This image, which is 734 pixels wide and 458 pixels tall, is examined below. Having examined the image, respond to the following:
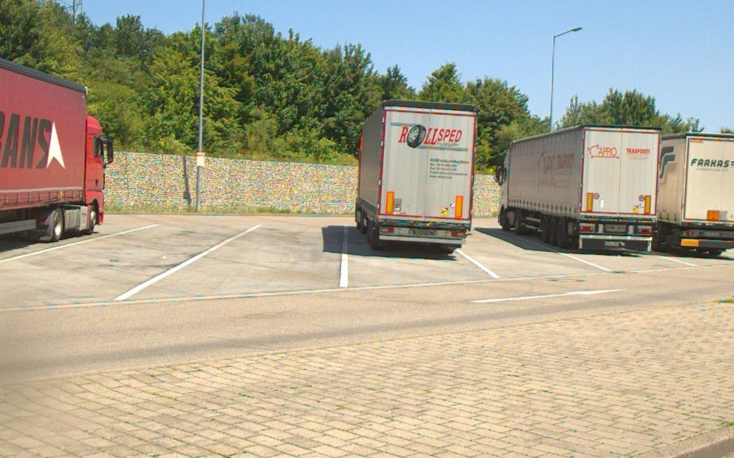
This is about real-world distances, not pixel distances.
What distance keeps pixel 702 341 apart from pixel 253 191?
4152 cm

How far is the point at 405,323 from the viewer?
41.8ft

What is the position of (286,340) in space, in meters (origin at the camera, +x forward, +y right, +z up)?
(10.86, -0.88, -1.15)

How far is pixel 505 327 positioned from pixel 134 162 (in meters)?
37.2

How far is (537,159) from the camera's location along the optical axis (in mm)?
39485

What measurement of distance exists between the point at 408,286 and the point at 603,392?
11800 millimetres

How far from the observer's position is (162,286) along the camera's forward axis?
57.7ft

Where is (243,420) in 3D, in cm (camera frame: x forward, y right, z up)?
(651, -81, -119)

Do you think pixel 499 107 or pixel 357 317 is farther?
pixel 499 107

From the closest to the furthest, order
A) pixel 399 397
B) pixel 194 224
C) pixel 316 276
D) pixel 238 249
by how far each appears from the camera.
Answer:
pixel 399 397
pixel 316 276
pixel 238 249
pixel 194 224

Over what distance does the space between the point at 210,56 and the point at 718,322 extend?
45864 mm

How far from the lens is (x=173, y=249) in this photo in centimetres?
2576

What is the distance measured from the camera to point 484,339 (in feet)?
34.4

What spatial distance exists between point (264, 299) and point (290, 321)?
3.40 meters

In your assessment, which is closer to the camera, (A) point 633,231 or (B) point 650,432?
(B) point 650,432

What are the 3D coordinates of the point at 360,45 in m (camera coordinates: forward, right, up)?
(63.11, -0.40, 11.13)

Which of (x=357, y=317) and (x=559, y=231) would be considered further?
(x=559, y=231)

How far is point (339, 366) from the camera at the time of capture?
8.62 meters

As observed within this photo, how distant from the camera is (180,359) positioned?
30.9 ft

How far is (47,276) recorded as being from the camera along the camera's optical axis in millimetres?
18233

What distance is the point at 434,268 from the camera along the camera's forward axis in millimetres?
24016

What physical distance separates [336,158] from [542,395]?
165ft

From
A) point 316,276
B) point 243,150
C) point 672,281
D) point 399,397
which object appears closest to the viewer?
point 399,397
